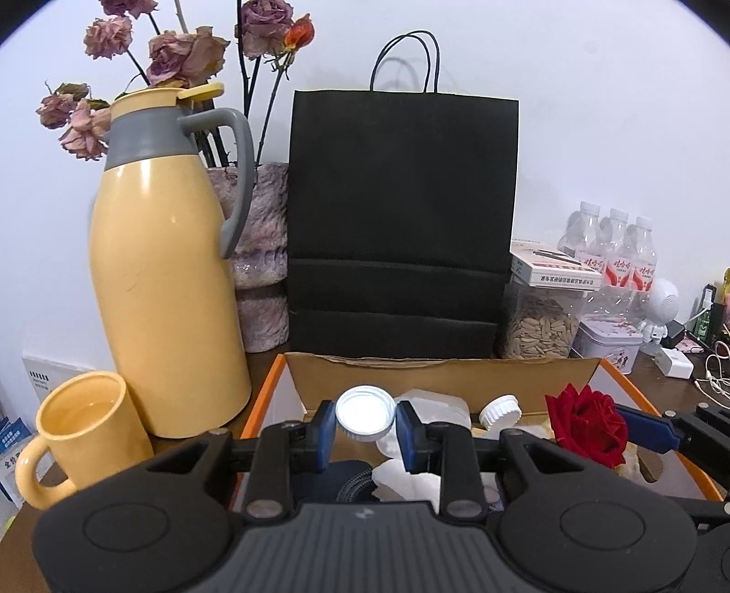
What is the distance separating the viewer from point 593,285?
31.4 cm

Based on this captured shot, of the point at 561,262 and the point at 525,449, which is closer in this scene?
the point at 525,449

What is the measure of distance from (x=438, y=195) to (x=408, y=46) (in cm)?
24.8

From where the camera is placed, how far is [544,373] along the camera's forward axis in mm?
298

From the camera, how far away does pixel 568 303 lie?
1.192 ft

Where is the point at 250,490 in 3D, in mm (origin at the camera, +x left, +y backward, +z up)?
(25, -66, -35)

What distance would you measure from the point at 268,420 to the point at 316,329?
0.618 ft

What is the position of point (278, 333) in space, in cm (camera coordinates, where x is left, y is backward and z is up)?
(11.4, -43.4, -0.5)

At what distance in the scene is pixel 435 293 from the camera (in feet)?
1.256

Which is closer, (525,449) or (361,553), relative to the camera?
(361,553)

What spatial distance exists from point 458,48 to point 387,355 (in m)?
0.445

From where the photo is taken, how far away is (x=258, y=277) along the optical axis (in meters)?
0.377

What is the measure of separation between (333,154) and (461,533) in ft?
1.192

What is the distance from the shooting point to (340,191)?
0.347 m

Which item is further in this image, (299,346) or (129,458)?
(299,346)

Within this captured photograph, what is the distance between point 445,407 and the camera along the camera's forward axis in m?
0.236

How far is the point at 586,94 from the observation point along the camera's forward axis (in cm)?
34.0

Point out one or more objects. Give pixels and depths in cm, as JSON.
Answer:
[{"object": "tin", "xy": [607, 340], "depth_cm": 36.6}, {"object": "yellow thermos jug", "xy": [169, 274], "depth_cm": 22.9}, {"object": "open cardboard box", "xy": [438, 372], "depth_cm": 29.6}, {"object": "white bottle cap", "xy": [365, 412], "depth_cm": 15.0}, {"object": "black paper bag", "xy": [402, 219], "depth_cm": 35.5}, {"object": "yellow mug", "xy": [87, 434], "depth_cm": 17.3}]
